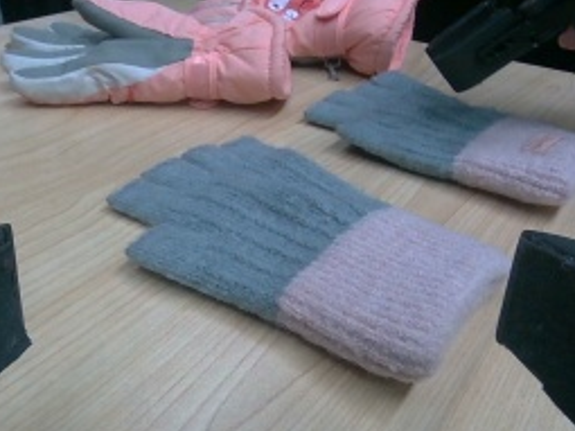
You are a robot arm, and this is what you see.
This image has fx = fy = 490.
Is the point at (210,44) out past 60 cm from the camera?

No

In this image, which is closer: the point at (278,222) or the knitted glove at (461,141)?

point at (278,222)

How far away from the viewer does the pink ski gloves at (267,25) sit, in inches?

13.0

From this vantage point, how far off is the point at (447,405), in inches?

6.1

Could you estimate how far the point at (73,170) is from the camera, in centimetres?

24.9

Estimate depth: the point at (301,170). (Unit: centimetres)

24.7

